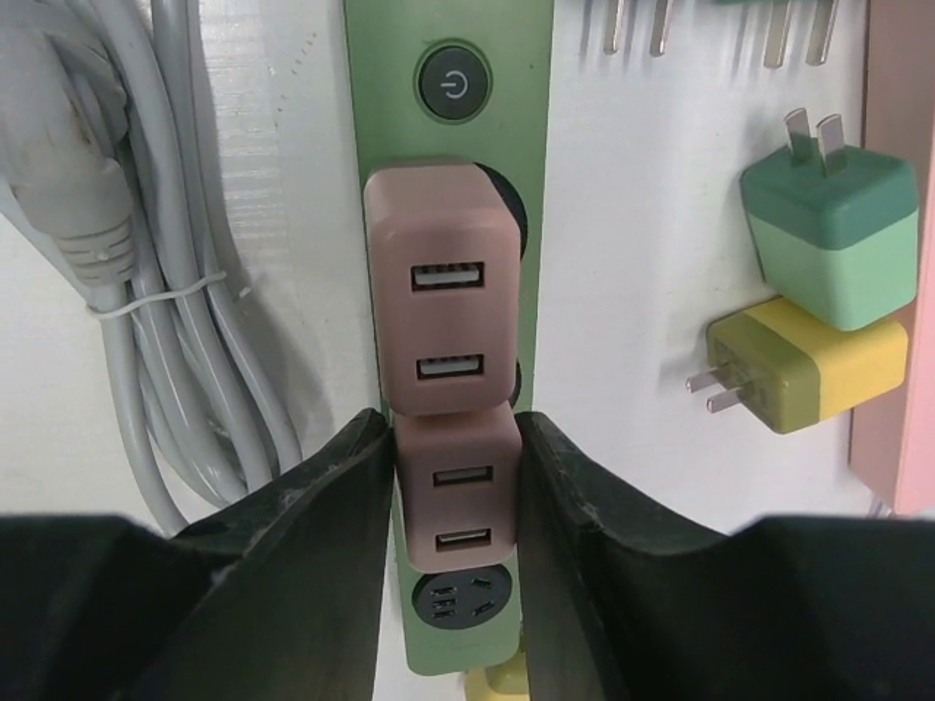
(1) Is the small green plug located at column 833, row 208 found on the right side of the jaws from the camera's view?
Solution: Yes.
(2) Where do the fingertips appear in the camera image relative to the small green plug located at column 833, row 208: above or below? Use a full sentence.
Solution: The fingertips appear below the small green plug located at column 833, row 208 in the camera image.
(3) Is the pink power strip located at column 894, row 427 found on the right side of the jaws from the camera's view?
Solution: Yes.
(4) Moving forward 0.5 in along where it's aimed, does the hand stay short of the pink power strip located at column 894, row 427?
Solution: Yes.
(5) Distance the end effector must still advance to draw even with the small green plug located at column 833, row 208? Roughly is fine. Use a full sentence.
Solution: Only counting the approach direction, the small green plug located at column 833, row 208 is forward of the fingertip plane by 4 cm.
